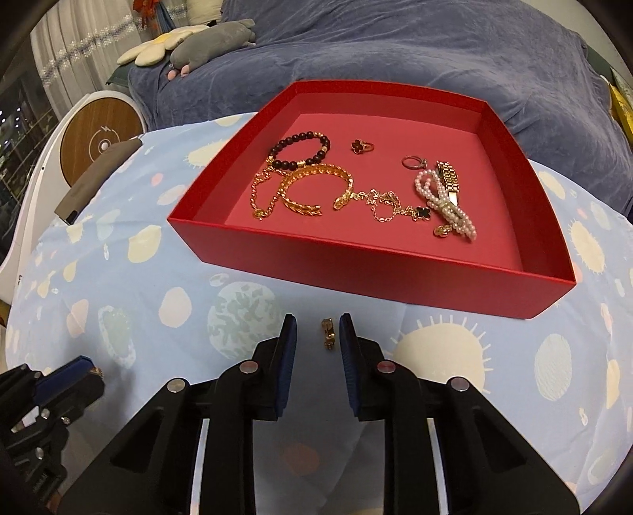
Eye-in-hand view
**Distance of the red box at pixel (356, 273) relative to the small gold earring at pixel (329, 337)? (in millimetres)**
38

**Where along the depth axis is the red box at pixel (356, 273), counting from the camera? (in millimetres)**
119

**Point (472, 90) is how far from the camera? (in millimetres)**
432

